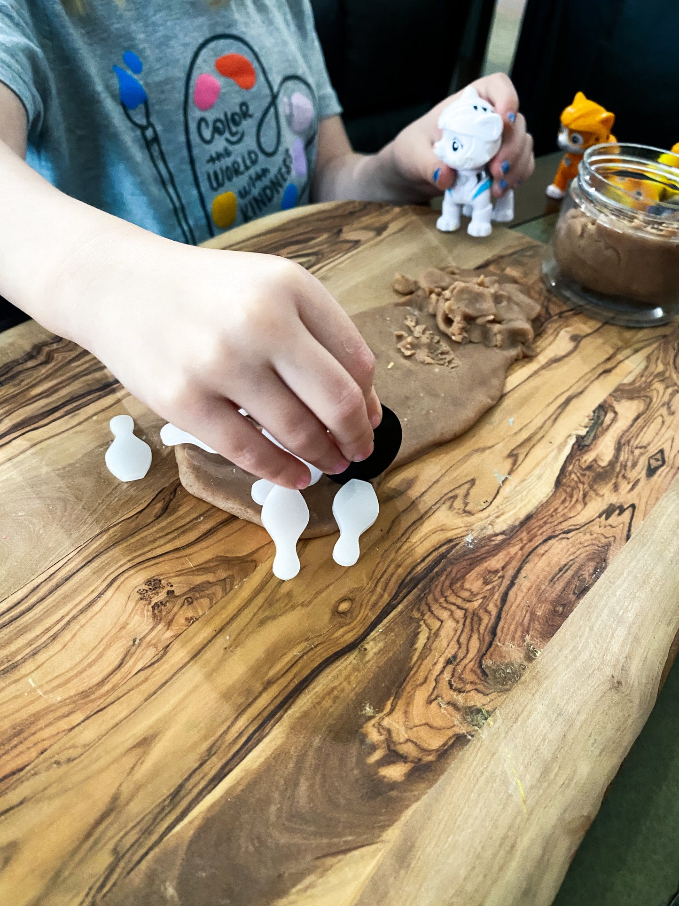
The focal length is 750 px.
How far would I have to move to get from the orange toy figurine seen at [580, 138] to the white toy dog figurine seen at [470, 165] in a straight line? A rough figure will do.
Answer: roughly 13 cm
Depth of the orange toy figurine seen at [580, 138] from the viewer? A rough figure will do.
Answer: roughly 43 cm
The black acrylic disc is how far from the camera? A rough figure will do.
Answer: roughly 25 cm
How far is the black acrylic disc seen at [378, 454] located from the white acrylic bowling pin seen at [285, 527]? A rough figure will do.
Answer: roughly 4 cm
